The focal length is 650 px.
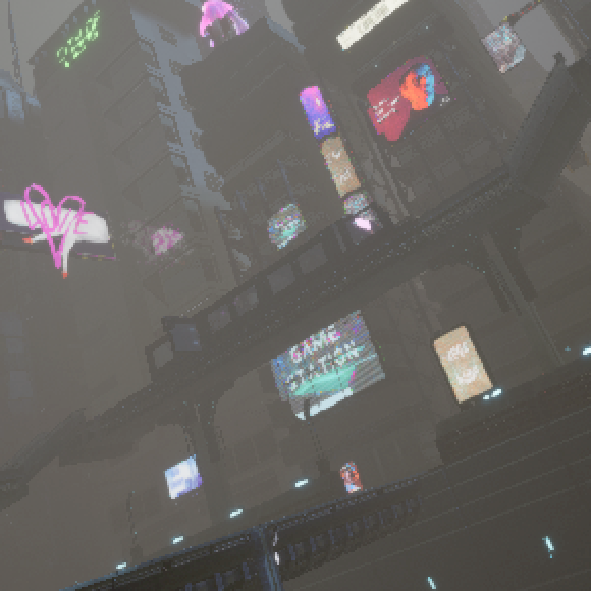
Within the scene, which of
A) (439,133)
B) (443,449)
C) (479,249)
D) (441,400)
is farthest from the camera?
(441,400)

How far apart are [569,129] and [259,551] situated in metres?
26.7

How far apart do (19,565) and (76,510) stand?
9.69 metres

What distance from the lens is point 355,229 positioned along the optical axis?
4447 cm

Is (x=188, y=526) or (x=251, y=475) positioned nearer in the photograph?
(x=251, y=475)

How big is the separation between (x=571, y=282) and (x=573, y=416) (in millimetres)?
14373

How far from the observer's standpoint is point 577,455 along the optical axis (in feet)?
103

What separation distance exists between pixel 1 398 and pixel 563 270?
67.1m

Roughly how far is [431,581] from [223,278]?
41.2 meters

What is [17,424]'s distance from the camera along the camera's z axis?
8090 cm

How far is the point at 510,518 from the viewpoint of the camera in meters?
33.3

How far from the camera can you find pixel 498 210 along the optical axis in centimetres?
3673

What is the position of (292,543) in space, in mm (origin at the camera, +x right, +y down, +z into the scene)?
(-25, 9405, 28067)

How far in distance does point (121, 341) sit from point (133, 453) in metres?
11.8

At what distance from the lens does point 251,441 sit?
63215 mm

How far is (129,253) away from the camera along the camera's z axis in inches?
2998

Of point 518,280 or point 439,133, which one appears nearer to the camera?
point 518,280

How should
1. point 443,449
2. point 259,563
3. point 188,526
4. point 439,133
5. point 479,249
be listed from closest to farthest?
1. point 259,563
2. point 443,449
3. point 479,249
4. point 439,133
5. point 188,526

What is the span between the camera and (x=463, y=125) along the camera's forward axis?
47881mm

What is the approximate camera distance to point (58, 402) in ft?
273

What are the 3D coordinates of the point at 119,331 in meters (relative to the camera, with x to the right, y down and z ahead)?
(-19.59, 3.19, 76.03)

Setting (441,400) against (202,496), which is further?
(202,496)

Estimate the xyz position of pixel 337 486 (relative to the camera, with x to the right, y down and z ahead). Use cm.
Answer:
(261, 1077, 4130)
